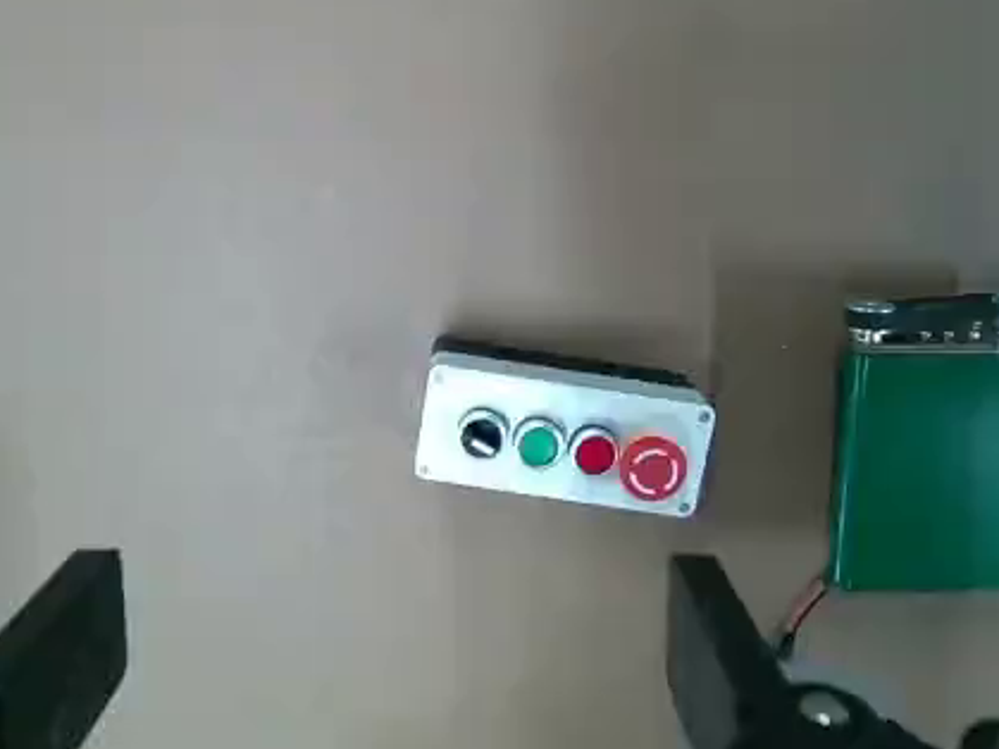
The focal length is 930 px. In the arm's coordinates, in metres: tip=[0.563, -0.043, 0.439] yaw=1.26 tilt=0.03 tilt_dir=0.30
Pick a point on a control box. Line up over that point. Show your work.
Control box: at (587, 432)
Spot straight below the gripper: (439, 243)
Offset right in the picture ≈ 0.086 m
Offset up in the picture ≈ -0.102 m
Picture right, in the arm's axes = (cos(yaw), sin(yaw)) = (cos(1.26), sin(1.26)) = (0.306, 0.952)
Picture up, in the arm's axes = (-sin(yaw), cos(yaw)) = (-0.952, 0.306)
Move = offset right × picture right + offset up × picture up = 0.086 × (0.306, 0.952) + (-0.102) × (-0.952, 0.306) = (0.123, 0.051) m
Target = tip + move = (0.563, -0.043) + (0.123, 0.051) = (0.686, 0.008) m
Distance to move = √(0.123² + 0.051²) = 0.133 m
Lined up to begin with (within 0.02 m)? 0.133 ≥ 0.02, so no
